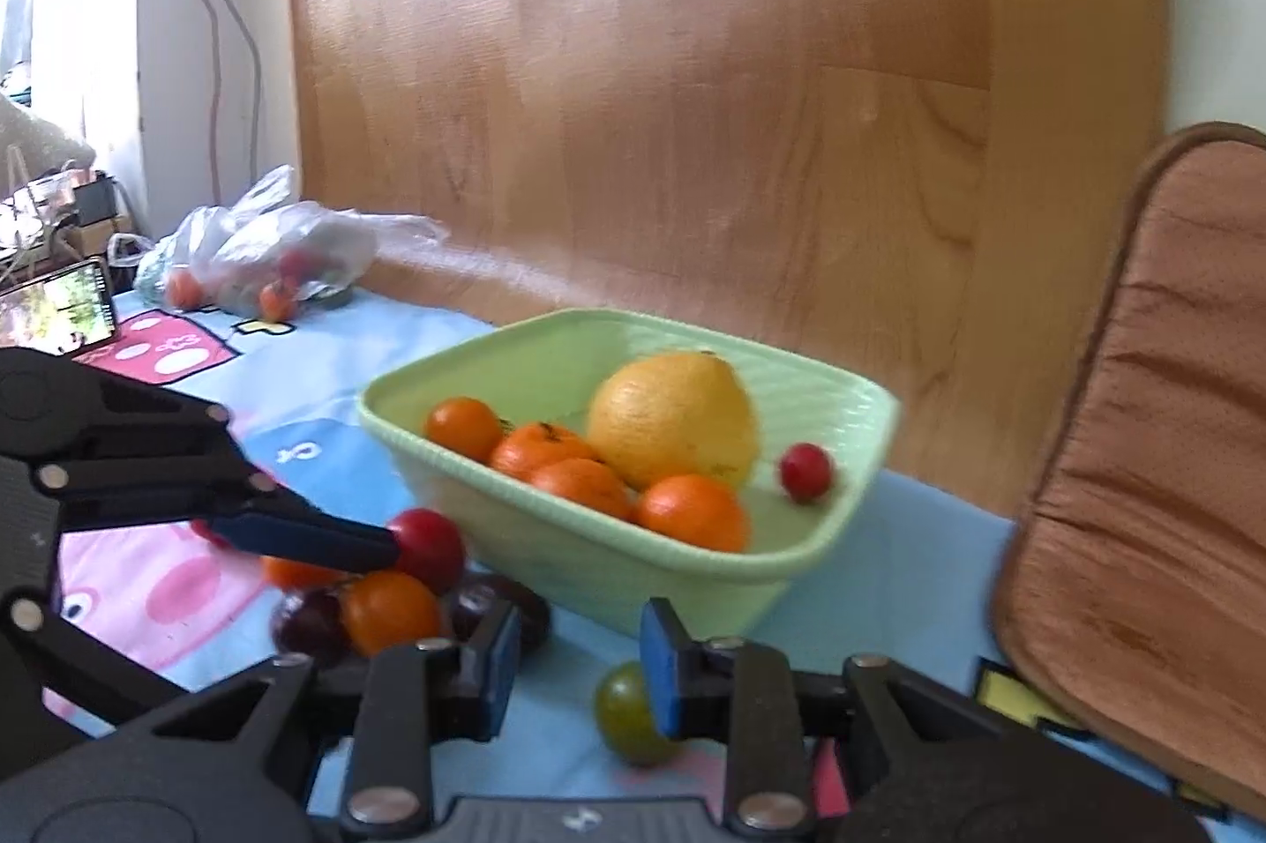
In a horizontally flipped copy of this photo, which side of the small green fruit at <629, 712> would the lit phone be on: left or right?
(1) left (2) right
2
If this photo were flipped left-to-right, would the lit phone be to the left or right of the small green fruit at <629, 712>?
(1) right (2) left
1
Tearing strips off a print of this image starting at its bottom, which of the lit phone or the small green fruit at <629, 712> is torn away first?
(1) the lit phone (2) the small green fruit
2
